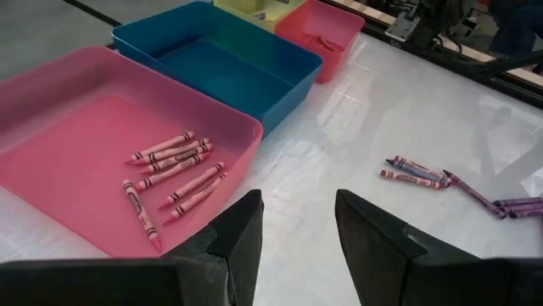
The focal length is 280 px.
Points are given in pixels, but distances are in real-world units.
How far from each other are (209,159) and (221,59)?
0.246 meters

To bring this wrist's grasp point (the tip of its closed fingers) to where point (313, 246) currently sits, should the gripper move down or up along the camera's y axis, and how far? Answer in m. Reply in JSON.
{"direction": "down", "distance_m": 0.078}

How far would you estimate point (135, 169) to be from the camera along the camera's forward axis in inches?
12.38

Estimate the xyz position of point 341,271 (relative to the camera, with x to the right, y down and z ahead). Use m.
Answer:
(0.071, 0.120, 0.284)

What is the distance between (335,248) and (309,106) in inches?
9.55

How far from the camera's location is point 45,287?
3.6cm

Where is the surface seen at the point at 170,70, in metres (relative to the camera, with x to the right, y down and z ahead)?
(-0.135, -0.111, 0.357)

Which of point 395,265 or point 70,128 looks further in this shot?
point 70,128

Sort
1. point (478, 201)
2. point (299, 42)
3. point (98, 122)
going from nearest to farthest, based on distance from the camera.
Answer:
point (98, 122)
point (478, 201)
point (299, 42)

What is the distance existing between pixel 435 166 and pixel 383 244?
0.420m

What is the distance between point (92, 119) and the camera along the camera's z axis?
352 mm

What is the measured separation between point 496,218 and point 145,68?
51.2 cm

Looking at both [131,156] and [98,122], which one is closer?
[131,156]

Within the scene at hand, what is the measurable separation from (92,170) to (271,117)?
215 millimetres

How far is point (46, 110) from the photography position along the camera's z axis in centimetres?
33.3

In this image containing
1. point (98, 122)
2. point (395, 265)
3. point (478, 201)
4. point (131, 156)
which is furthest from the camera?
point (478, 201)

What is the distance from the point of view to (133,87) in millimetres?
382

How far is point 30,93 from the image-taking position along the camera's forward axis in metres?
0.312

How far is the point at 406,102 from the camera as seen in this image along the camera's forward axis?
53.0cm

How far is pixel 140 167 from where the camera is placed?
31.6 centimetres

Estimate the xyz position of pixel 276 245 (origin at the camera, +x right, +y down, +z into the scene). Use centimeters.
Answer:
(0.3, 9.4, 28.9)

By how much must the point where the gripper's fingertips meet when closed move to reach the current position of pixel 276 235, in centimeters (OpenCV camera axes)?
(-0.7, 6.6, 18.7)

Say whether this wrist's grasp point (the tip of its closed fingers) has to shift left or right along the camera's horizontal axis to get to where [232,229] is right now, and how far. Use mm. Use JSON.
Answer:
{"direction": "left", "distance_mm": 21}

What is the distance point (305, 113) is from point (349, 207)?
36.6cm

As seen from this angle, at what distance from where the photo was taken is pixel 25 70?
301 mm

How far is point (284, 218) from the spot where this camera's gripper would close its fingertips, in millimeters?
209
